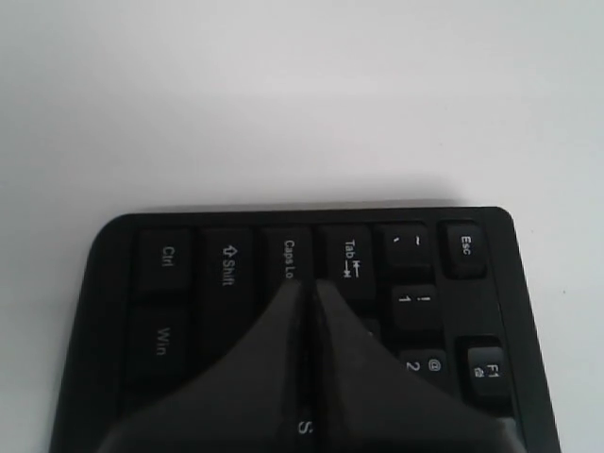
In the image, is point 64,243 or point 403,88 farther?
point 403,88

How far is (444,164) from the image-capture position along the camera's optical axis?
0.185 meters

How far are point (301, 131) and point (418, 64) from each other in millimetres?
62

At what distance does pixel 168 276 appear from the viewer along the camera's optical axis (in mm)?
140

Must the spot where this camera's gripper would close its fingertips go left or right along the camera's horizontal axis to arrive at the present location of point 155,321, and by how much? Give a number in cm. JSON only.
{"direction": "left", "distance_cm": 4.4}

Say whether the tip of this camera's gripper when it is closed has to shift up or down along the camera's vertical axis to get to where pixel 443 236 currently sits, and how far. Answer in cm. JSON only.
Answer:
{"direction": "up", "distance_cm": 2.4}

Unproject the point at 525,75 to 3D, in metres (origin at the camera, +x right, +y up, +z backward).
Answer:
(0.098, 0.058, -0.205)

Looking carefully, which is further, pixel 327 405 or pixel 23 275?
pixel 23 275

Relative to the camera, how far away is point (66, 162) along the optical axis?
169mm

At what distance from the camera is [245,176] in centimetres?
17.5

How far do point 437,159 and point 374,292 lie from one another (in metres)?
0.070

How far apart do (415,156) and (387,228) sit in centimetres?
4.8

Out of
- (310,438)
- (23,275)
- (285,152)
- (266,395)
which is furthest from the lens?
(285,152)

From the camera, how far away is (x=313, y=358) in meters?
0.099

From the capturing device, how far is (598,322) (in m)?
0.170

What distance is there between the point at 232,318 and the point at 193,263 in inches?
0.83

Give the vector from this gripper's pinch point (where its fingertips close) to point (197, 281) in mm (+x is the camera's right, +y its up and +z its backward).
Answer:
(-33, 11, -21)

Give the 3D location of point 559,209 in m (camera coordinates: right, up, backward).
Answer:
(0.101, -0.001, -0.184)

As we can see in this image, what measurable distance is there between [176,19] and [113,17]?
25 mm

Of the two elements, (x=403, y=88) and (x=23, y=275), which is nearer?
(x=23, y=275)

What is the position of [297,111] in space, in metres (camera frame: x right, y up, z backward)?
(-0.001, 0.038, -0.187)

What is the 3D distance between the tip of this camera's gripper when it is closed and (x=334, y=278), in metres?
0.027

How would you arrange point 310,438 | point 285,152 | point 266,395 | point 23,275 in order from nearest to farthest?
point 266,395
point 310,438
point 23,275
point 285,152

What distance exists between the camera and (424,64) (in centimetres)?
20.1

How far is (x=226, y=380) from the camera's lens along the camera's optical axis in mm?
69

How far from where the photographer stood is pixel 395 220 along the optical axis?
154 millimetres
